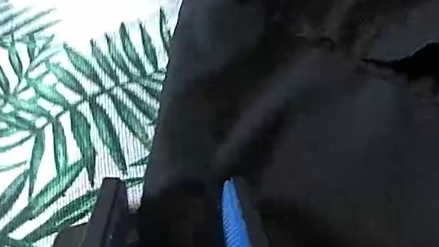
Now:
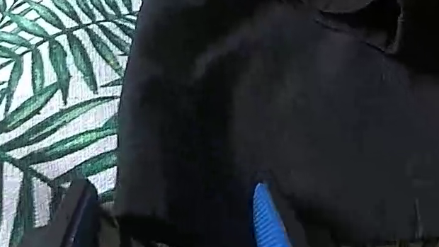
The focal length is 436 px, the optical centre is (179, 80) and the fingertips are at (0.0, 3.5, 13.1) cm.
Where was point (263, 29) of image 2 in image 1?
[298, 83]
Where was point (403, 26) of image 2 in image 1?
out of view
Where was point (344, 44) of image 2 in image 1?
[388, 96]
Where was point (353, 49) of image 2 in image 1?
[398, 102]
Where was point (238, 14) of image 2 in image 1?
[271, 65]
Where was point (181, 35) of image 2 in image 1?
[213, 101]
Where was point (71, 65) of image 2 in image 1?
[95, 139]
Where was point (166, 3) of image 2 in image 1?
[195, 61]
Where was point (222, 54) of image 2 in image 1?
[258, 122]
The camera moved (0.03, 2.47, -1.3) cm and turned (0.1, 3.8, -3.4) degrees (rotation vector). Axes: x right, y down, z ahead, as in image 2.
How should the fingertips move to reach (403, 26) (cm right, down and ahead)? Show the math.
Same point in image 1: out of view, so can't triangulate
Depth by eye ≈ 15.5 cm
Right of the camera ≈ 8.9 cm
Down from the camera ≈ -2.1 cm
From the fingertips = (right, down, depth) − fingertips = (8.9, -2.1, 15.5) − (0.0, 3.5, 13.1) = (8.9, -5.6, 2.4) cm
Between the fingers? no
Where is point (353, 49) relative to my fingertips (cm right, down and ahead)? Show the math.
Same point in image 1: (398, 102)
Lens distortion: significant, but it mostly cancels in the depth
Corrected for the turn = (398, 102) rotated by (-0.1, -3.8, 3.4) degrees = (361, 114)
Parallax in y = 114 − 49 = 65 px
Pixels from centre = 114 − 80 = 34 px
Depth = (focal length × move down − pixels from centre × move ahead) / parallax = (436 × 2.47 − 34 × (-1.3)) / 65 = (1076.92 − (-44.2)) / 65 = 1121.12 / 65 = 17.2 cm
Right of the camera ≈ 7.3 cm
Down from the camera ≈ -1.3 cm
From the fingertips = (right, down, depth) − fingertips = (7.3, -1.3, 17.2) − (0.0, 3.5, 13.1) = (7.3, -4.8, 4.1) cm
Between the fingers? no
